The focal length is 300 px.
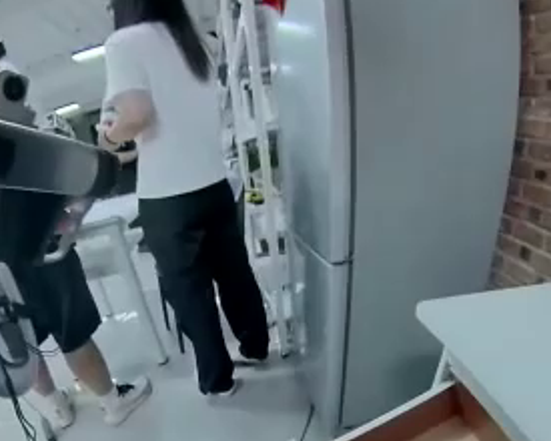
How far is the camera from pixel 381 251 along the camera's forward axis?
0.73 metres

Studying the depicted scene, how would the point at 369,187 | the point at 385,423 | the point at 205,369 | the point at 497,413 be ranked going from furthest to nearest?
1. the point at 205,369
2. the point at 369,187
3. the point at 385,423
4. the point at 497,413

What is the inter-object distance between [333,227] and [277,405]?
0.74m

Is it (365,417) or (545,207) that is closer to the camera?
(545,207)

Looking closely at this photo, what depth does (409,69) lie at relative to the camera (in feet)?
2.11

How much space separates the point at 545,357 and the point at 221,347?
94.2 centimetres

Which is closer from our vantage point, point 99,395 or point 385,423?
point 385,423

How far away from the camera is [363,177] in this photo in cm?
67.6

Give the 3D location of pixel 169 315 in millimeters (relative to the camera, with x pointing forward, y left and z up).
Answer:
(1606, 606, -505)

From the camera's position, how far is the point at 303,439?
829 mm

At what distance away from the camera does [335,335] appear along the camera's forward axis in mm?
760

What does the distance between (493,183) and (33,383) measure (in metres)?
1.50

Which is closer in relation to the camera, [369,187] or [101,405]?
[369,187]

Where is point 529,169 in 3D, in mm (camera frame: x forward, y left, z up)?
(746, -688, 195)

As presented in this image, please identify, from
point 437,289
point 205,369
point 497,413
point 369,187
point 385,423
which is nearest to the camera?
point 497,413

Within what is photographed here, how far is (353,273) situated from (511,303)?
37.3cm

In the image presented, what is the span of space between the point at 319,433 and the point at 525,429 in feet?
2.79

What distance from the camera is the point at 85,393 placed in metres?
1.09

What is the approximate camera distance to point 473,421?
377mm

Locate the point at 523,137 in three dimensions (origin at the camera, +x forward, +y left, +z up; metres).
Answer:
(0.760, -0.672, 0.284)

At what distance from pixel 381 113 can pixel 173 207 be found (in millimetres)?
592

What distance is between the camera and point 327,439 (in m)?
0.82

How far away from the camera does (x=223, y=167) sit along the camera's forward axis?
970 mm
